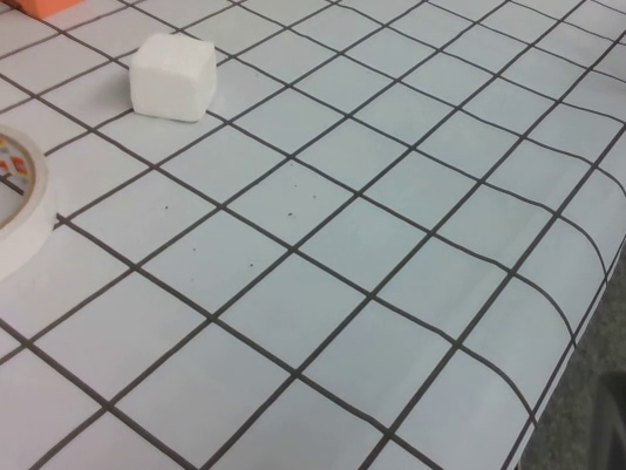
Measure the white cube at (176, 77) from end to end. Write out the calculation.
True size ≈ 4.3 cm
Edge pixels: (131, 71), (215, 82)
Size in pixels = √((215 - 131)² + (82 - 71)²) = 85 px
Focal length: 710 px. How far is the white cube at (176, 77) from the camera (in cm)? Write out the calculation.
Distance = focal length · true size / size in pixels = 710 · 4.3 / 85 = 35.9 cm
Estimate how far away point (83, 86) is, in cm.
37.8
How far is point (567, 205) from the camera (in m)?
0.353
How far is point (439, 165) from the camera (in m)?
0.365
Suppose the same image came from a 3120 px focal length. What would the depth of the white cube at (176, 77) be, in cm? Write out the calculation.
Distance = focal length · true size / size in pixels = 3120 · 4.3 / 85 = 157.8 cm
